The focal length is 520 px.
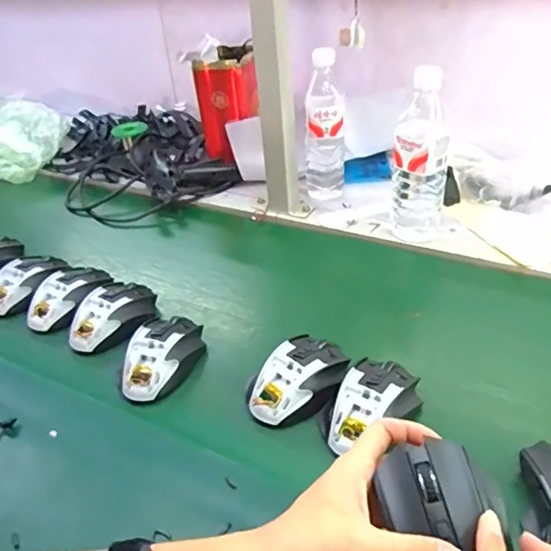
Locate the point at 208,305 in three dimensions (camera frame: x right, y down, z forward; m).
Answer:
(-0.086, 0.038, 0.670)

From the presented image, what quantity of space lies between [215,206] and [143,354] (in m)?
0.377

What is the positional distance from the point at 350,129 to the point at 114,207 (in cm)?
43.8

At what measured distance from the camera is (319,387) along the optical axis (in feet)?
1.658

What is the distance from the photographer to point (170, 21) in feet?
3.398

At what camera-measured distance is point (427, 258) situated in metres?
0.711

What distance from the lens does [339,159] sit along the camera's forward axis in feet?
2.728

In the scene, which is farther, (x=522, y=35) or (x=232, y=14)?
(x=232, y=14)

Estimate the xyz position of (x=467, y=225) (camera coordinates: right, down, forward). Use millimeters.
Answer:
(285, -75, 778)

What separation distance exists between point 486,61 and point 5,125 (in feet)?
2.914

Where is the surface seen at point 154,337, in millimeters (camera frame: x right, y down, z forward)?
(-130, 67, 566)

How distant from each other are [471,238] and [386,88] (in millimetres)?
324

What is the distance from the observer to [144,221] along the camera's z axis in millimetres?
871

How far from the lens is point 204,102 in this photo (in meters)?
0.918

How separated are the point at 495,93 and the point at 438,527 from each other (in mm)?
763

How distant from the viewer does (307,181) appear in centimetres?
86.1

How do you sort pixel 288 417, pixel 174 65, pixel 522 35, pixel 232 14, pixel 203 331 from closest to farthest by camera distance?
pixel 288 417, pixel 203 331, pixel 522 35, pixel 232 14, pixel 174 65

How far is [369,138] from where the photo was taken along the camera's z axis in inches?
37.10

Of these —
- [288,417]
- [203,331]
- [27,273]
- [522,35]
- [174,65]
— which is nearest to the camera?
[288,417]

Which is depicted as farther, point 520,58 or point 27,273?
point 520,58

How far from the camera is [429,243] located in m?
0.739

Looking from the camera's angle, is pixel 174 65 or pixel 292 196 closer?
pixel 292 196

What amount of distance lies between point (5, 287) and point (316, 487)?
53.6 cm
